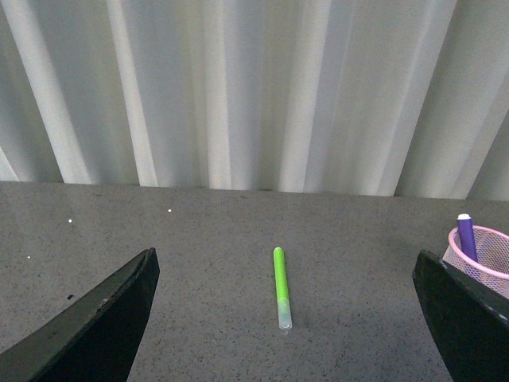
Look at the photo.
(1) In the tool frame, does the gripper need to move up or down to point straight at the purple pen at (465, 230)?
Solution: Down
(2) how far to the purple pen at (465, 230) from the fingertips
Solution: About 0.396 metres
